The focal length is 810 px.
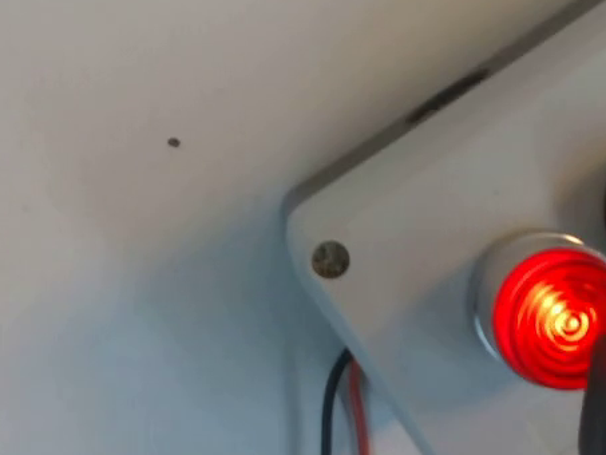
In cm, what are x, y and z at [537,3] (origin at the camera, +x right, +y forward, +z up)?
(6.2, 21.1, 5.9)

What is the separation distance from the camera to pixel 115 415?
21.9cm

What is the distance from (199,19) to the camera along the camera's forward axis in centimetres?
20.8

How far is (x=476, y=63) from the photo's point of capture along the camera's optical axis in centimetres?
21.2

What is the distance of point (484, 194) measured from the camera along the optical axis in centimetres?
14.8

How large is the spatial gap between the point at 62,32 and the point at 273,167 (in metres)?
0.062

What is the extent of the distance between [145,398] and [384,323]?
9.4 cm

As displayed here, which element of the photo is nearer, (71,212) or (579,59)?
(579,59)

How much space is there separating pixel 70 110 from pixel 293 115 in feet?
0.184

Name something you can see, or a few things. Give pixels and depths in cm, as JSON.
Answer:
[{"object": "lit button", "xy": [562, 316], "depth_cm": 13.4}]

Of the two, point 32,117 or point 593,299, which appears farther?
point 32,117

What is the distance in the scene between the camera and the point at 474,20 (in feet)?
0.693

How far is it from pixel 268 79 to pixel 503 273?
0.317 feet

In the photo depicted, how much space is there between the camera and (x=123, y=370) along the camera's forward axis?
0.217 meters

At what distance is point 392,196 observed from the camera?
0.147 metres

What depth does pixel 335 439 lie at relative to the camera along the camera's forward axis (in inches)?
8.79

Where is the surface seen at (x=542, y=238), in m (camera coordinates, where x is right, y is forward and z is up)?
(0.042, 0.140, -0.002)

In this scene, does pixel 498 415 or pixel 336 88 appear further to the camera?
pixel 336 88
